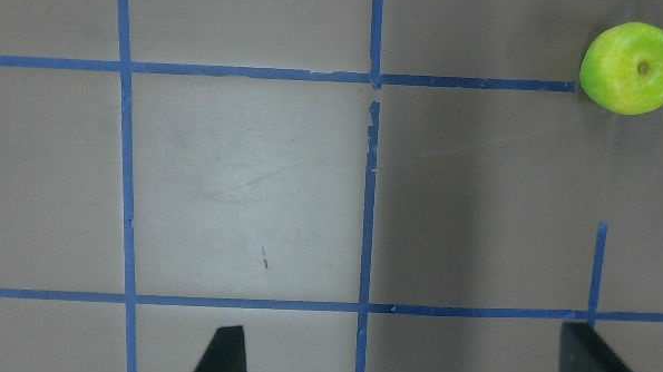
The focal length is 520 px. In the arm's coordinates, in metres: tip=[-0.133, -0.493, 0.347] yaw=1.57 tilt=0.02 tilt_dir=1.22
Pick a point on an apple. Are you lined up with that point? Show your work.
Apple: pixel (632, 70)
Going straight down, the gripper lands at: (367, 164)
Offset right in the picture ≈ 0.224 m
Offset up in the picture ≈ 0.086 m
Picture right, in the arm's axes = (cos(yaw), sin(yaw)) = (cos(1.57), sin(1.57)) = (0.001, 1.000)
Picture up, in the arm's axes = (-sin(yaw), cos(yaw)) = (-1.000, 0.001)
Move = offset right * picture right + offset up * picture up = 0.224 * (0.001, 1.000) + 0.086 * (-1.000, 0.001) = (-0.086, 0.224) m
Target = tip + move = (-0.133, -0.493) + (-0.086, 0.224) = (-0.219, -0.269) m
Length of the move = sqrt((-0.086)^2 + 0.224^2) = 0.240 m
Lined up (within 0.02 m)? 0.240 >= 0.02, so no
